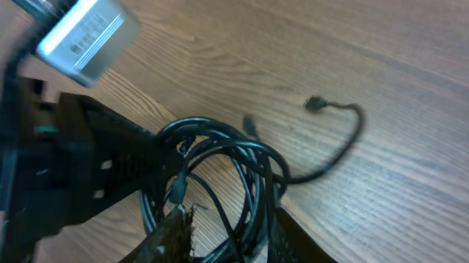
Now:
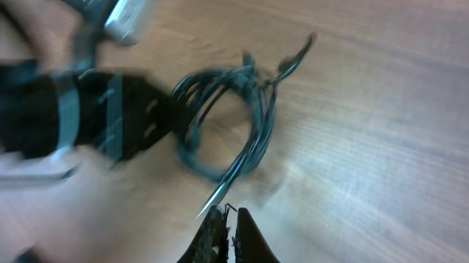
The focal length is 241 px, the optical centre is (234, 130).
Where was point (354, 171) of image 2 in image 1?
[370, 220]
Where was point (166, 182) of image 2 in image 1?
hidden
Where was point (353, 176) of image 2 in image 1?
[368, 226]
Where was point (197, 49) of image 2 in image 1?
[197, 52]
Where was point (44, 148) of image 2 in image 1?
moved
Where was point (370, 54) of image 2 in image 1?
[400, 78]
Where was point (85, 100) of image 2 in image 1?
moved
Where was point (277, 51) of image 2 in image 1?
[288, 63]
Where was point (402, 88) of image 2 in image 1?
[438, 124]
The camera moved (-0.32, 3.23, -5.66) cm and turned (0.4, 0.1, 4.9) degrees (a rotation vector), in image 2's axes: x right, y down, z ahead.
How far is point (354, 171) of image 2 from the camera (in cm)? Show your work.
Same point in image 1: (370, 220)
Lens distortion: small
With the camera's turn undone = (370, 220) rotated by (-0.4, -0.1, -4.9) degrees = (377, 210)
Parallax in y = 210 - 171 = 39 px
Pixels from centre = 210 - 130 = 80 px
Depth = (focal length * move down - pixels from centre * move ahead) / parallax = (241 * 3.23 - 80 * (-5.66)) / 39 = (778.43 - (-452.8)) / 39 = 1231.23 / 39 = 31.6 cm
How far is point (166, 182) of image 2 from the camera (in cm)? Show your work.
Same point in image 1: hidden, so can't triangulate
Estimated depth: about 38.9 cm
